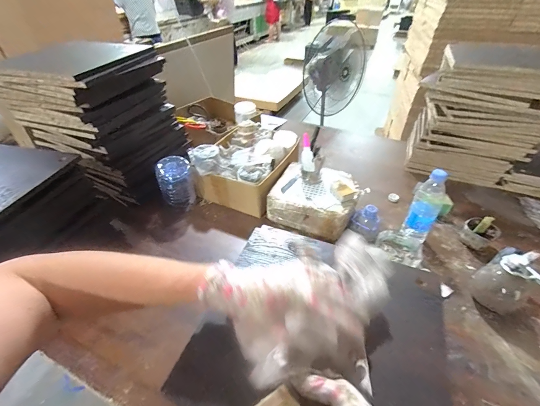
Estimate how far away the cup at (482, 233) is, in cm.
71.6
